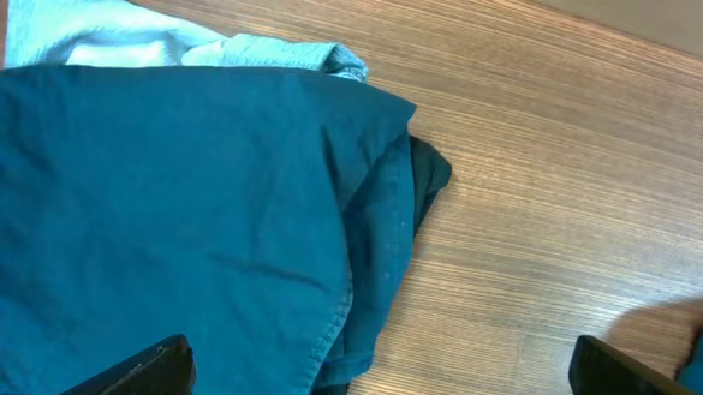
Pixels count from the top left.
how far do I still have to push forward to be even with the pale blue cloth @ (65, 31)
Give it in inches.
7.6
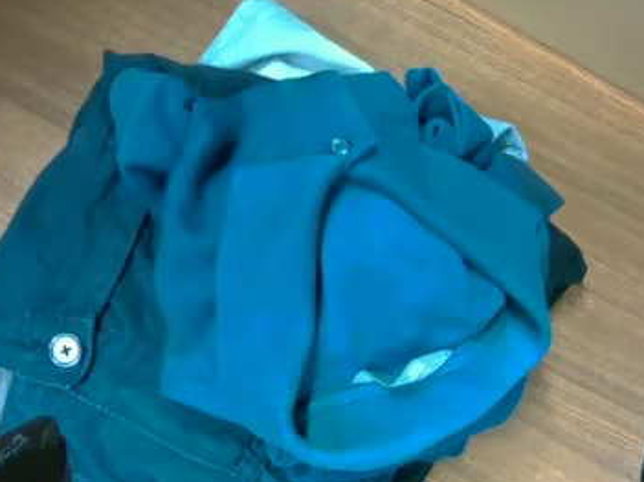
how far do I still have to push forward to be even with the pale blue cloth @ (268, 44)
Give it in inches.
13.7
